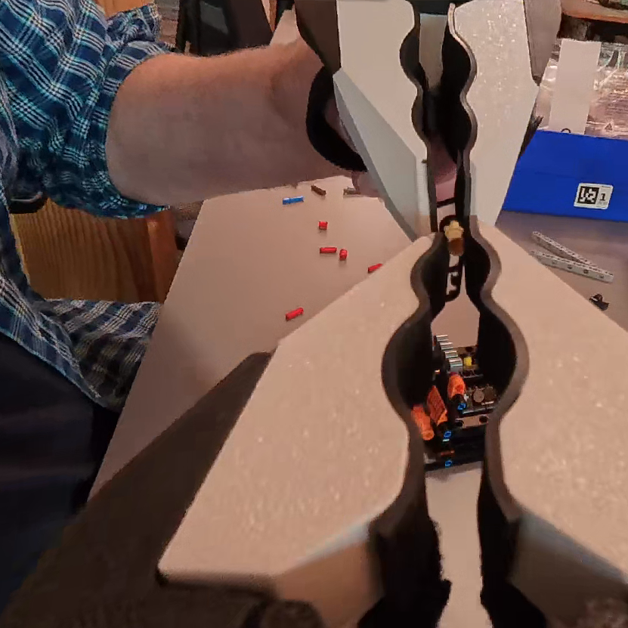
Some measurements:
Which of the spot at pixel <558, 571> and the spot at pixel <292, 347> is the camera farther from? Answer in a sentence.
The spot at pixel <292, 347> is the farther one.
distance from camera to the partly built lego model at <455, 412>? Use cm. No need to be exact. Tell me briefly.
Close to 36cm.
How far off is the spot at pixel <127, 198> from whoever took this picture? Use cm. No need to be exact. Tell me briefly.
Estimated at 46cm.
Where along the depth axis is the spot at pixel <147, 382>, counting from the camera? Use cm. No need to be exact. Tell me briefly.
Roughly 43cm from the viewpoint.
